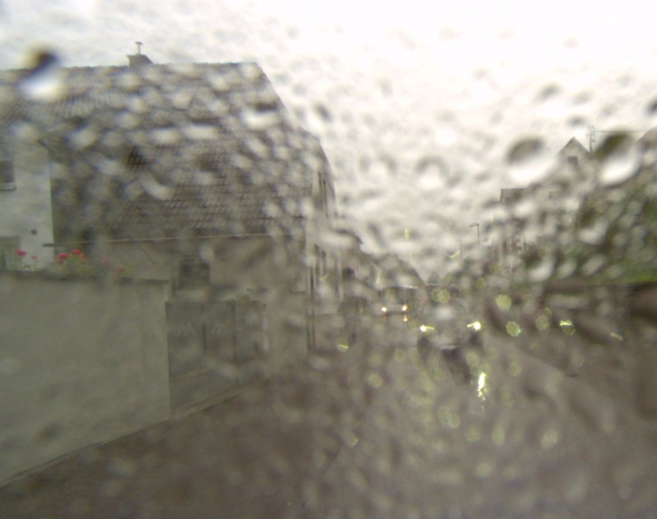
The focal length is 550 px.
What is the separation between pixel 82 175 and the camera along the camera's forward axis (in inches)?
622

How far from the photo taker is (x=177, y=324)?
8.39m

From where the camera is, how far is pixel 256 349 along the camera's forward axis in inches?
445

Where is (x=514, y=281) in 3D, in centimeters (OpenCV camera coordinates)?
(1193, 136, 3335)

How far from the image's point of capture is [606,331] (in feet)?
46.1

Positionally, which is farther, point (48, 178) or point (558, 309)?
point (558, 309)

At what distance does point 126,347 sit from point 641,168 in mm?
20638

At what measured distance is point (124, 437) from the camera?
270 inches

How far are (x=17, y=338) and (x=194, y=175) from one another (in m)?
11.6

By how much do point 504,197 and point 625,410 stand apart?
1370 inches

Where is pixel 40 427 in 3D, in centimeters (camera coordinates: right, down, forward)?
(-251, 156, 567)

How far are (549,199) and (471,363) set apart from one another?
2697 cm

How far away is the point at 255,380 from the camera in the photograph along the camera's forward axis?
1110 cm

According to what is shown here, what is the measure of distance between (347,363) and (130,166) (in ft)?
27.7

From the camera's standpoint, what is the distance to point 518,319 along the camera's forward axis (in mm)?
26060

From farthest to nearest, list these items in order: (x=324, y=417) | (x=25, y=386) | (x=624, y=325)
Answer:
(x=624, y=325) > (x=324, y=417) > (x=25, y=386)

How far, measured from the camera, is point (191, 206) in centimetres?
1575

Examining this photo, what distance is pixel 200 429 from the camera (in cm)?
776

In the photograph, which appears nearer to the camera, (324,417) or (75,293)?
(75,293)

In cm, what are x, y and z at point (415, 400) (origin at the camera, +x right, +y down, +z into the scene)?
(146, 227, 872)

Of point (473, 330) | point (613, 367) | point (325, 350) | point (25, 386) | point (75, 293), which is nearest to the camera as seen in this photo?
point (25, 386)

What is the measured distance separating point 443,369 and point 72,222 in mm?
9602

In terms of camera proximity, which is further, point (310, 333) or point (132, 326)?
point (310, 333)
